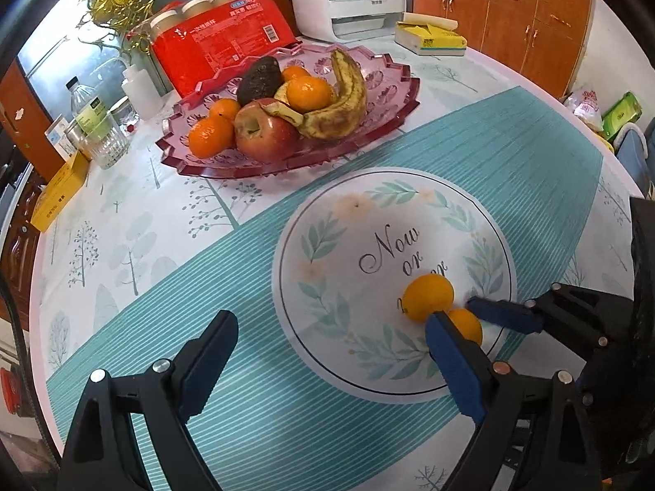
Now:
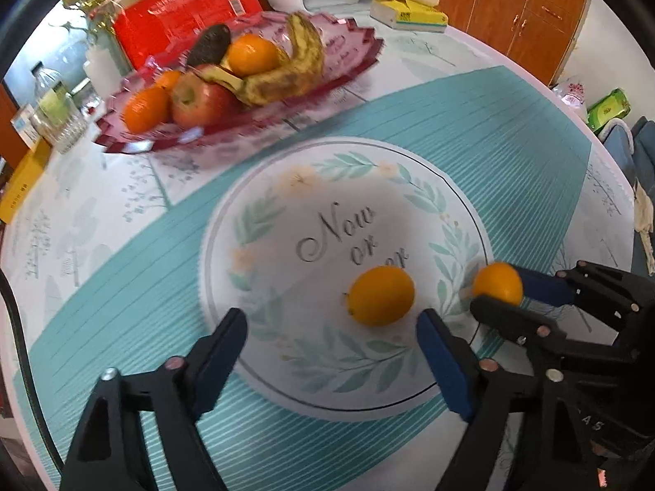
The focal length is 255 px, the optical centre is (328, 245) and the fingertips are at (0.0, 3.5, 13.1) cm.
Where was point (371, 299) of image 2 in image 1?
[422, 300]
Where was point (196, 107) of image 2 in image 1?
[261, 137]
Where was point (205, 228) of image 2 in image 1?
[276, 246]
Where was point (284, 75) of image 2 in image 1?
[337, 111]
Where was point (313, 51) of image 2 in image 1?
[358, 87]
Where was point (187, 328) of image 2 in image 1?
[261, 331]
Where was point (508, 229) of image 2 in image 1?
[527, 243]
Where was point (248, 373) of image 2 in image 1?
[319, 366]
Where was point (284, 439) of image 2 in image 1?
[349, 422]
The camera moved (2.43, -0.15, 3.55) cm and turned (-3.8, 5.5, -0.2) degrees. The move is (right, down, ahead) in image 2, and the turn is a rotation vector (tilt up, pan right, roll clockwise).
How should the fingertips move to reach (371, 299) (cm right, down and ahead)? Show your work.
In image 1: (422, 300)
Lens distortion: too large to triangulate
Depth ≈ 12.1 cm
Right of the camera = (x - centre x) · depth / focal length = (371 - 328) · 12.1 / 255 = 2.0 cm
Down from the camera = (y - centre y) · depth / focal length = (299 - 245) · 12.1 / 255 = 2.6 cm
Offset = (right, down, depth) - fingertips = (2.0, 2.6, 12.1) - (0.0, 3.5, 13.1) = (2.0, -0.9, -1.0) cm
Between the fingers? maybe
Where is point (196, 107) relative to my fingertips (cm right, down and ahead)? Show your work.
In image 1: (261, 137)
Lens distortion: too large to triangulate
Depth ≈ 15.4 cm
Right of the camera ≈ -10.0 cm
Down from the camera ≈ -10.5 cm
Offset = (right, down, depth) - fingertips = (-10.0, -10.5, 15.4) - (0.0, 3.5, 13.1) = (-10.0, -14.0, 2.3) cm
Between the fingers? no
